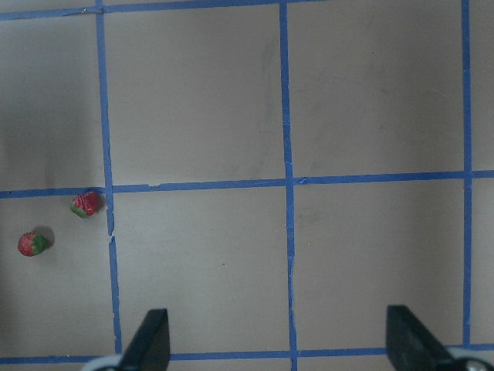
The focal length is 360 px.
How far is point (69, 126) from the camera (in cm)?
48.0
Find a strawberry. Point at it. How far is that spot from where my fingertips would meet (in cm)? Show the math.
Where the fingertips would meet: pixel (275, 315), depth ≈ 16.0 cm
Strawberry: pixel (85, 205), depth ≈ 45.8 cm
Ahead = object depth − fingertip depth = 45.8 − 16.0 = 29.8 cm
Right of the fingertips ≈ -22.0 cm
Down from the fingertips ≈ -3.4 cm
Total distance = √(ahead² + right² + down²) = √(29.8² + (-22.0)² + (-3.4)²) = 37.2 cm
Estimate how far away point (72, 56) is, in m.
0.474
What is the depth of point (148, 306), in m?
0.493
